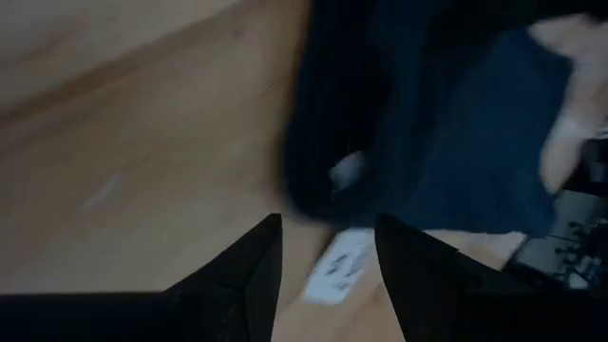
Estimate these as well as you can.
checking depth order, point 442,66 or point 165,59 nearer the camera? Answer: Point 165,59
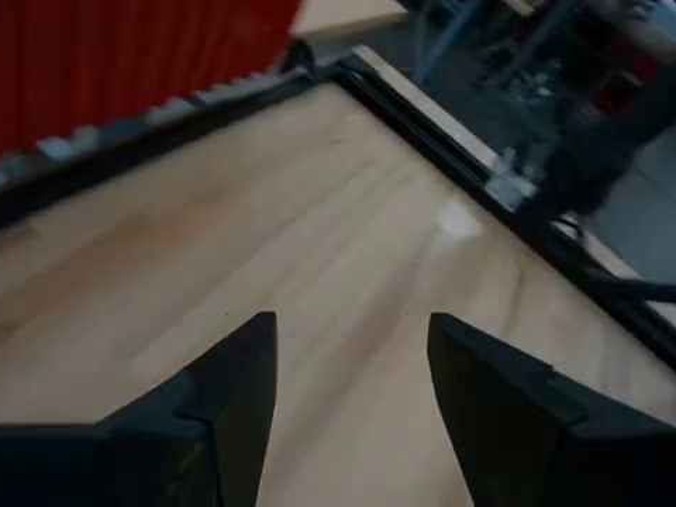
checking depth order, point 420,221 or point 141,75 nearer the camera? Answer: Point 141,75
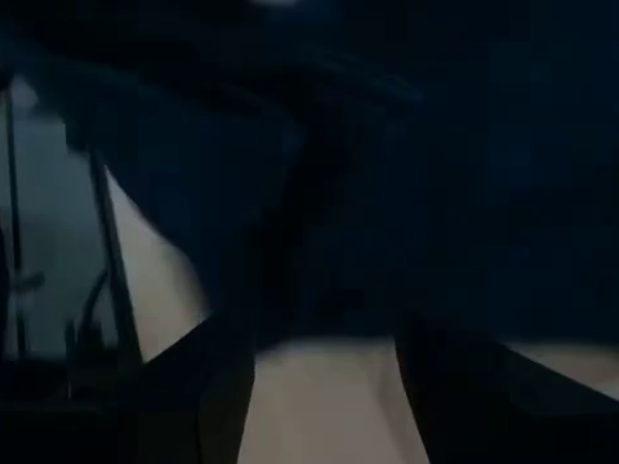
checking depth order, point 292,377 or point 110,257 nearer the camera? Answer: Point 292,377
